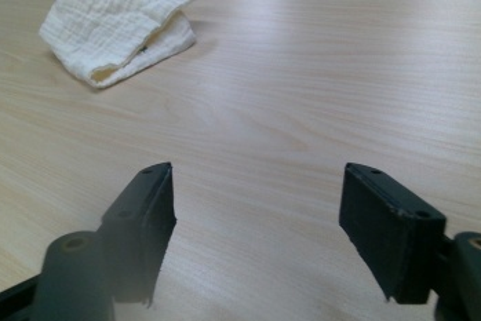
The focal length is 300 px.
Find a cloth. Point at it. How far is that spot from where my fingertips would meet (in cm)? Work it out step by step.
Where the fingertips would meet: at (254, 182), depth ≈ 11.2 cm
Cloth: at (110, 37), depth ≈ 28.7 cm
Ahead = object depth - fingertip depth = 28.7 - 11.2 = 17.5 cm
Right of the fingertips ≈ -12.5 cm
Down from the fingertips ≈ -12.9 cm
Total distance = √(ahead² + right² + down²) = √(17.5² + (-12.5)² + (-12.9)²) = 25.1 cm
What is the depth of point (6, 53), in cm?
34.5
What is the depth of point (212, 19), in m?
0.331
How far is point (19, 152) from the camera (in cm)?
21.8
